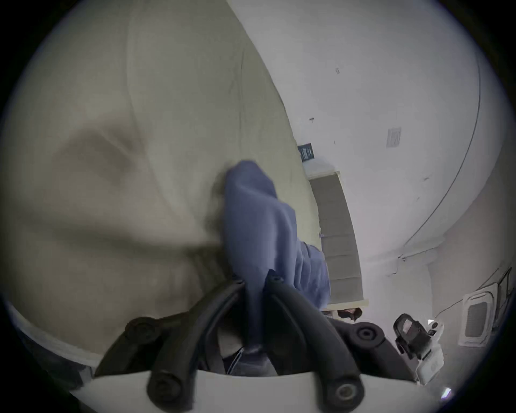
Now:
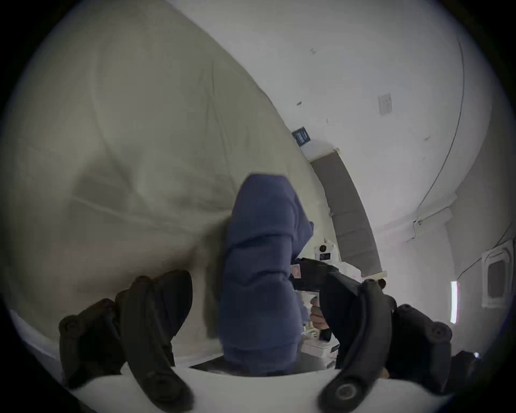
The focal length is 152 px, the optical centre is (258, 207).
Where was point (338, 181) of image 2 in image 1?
[334, 204]
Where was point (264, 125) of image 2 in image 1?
[276, 127]
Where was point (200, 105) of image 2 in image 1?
[223, 80]
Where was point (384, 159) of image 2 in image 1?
[382, 191]
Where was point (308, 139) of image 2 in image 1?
[312, 157]
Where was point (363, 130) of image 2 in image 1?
[367, 158]
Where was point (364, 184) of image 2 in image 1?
[357, 212]
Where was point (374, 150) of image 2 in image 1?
[374, 181]
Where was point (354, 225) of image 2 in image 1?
[342, 250]
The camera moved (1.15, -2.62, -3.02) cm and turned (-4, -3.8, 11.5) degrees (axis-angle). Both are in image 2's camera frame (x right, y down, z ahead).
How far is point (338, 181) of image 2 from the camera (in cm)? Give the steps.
Match in image 1: (334, 204)
Lens distortion: too large to triangulate
Estimated depth ~ 116.3 cm
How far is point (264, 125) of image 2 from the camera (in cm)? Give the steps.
Match in image 1: (276, 127)
Lens distortion: too large to triangulate
Estimated depth ~ 45.2 cm
